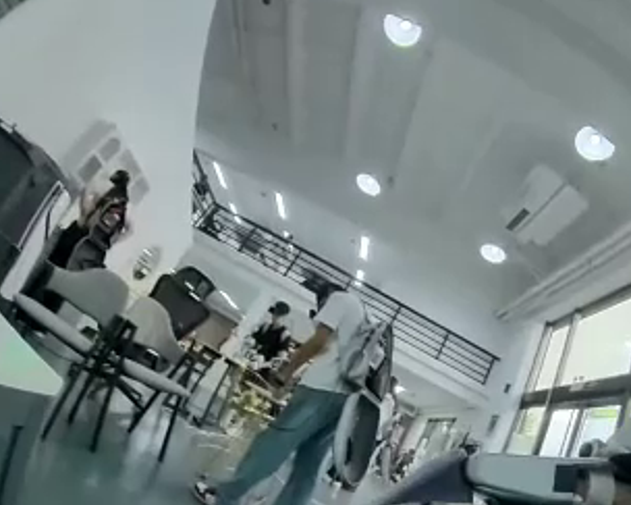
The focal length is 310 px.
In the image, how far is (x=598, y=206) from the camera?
3786mm

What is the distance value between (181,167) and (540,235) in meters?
5.853

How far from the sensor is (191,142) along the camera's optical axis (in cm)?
457.1

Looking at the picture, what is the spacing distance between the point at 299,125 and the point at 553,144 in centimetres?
536.4

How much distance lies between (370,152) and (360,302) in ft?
18.966

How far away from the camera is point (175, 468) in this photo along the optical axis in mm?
1605

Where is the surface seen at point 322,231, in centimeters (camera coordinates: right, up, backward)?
(18.4, 55.3, -868.5)

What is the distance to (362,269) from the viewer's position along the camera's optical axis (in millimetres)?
8442

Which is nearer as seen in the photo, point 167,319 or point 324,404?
point 324,404

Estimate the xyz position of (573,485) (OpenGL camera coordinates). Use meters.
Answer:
(0.156, -0.140, -0.112)

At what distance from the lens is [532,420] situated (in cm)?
382.4

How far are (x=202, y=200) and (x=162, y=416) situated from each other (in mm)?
6042

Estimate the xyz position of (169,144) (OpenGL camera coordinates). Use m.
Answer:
(-1.863, 1.397, -4.167)

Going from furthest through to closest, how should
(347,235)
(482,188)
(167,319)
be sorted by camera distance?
(347,235) → (482,188) → (167,319)

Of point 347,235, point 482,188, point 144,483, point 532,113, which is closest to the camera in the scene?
point 144,483

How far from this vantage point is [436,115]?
535.8 centimetres

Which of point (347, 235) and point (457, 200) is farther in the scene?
point (347, 235)

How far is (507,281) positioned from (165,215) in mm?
6708

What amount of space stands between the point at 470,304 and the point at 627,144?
6508 mm

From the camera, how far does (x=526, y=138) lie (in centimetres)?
431.2

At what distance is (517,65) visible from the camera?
1241 mm

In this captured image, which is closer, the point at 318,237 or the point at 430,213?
the point at 430,213

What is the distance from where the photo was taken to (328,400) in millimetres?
1428
